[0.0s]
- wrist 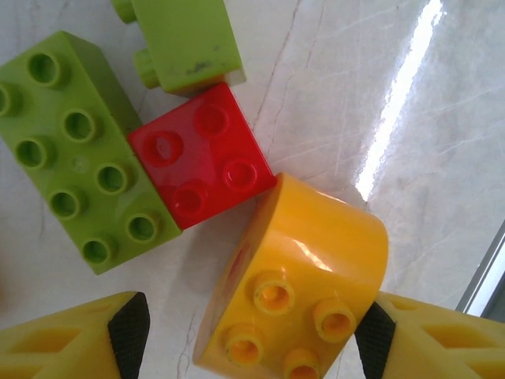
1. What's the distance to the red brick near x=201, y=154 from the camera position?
Roughly 8.6 centimetres from the viewpoint.
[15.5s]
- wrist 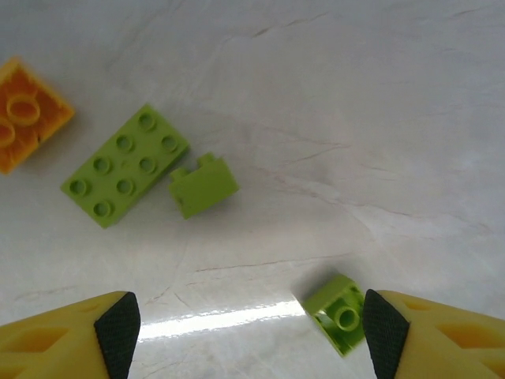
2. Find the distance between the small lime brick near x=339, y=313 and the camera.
Maybe 17.4 centimetres.
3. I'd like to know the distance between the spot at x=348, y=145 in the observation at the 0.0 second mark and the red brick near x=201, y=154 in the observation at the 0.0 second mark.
4.9 centimetres
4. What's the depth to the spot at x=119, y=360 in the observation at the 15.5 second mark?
I'd say 8.1 centimetres.
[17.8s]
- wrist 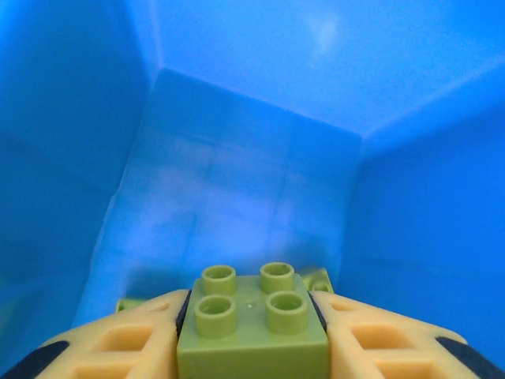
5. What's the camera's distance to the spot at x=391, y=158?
About 15.6 centimetres from the camera.
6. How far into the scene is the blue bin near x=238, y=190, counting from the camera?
It's about 16.8 centimetres away.
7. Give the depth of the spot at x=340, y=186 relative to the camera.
Maybe 18.0 centimetres.
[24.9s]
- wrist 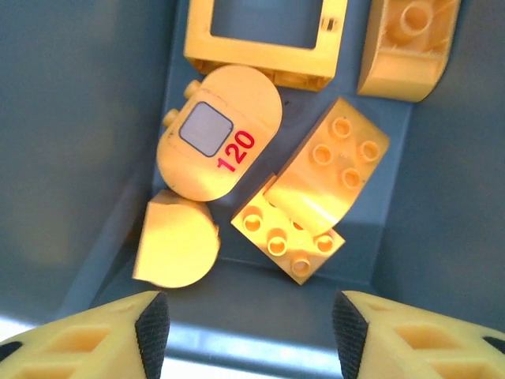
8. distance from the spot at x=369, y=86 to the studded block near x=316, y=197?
roughly 6.1 centimetres
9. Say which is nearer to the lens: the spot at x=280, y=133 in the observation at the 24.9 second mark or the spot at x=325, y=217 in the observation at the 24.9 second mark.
It looks like the spot at x=325, y=217 in the observation at the 24.9 second mark is nearer.
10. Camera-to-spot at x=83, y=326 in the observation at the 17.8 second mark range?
Roughly 6.8 centimetres.
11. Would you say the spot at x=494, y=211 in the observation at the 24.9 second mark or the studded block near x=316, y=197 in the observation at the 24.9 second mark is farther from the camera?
The studded block near x=316, y=197 in the observation at the 24.9 second mark is more distant.
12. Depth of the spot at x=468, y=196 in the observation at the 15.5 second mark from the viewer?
The spot at x=468, y=196 in the observation at the 15.5 second mark sits about 21.0 centimetres away.
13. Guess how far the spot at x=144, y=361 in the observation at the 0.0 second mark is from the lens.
About 12.5 centimetres.
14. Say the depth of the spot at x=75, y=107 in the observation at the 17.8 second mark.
9.4 centimetres or so.
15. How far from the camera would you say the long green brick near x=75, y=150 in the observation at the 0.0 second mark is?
Somewhere near 8.6 centimetres.
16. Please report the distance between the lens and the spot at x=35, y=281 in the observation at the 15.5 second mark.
I'd estimate 17.2 centimetres.
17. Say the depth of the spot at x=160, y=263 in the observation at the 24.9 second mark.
I'd say 12.7 centimetres.
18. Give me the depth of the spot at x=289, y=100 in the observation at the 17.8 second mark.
It's roughly 16.8 centimetres from the lens.
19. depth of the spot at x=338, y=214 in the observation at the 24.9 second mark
Looks like 13.2 centimetres.
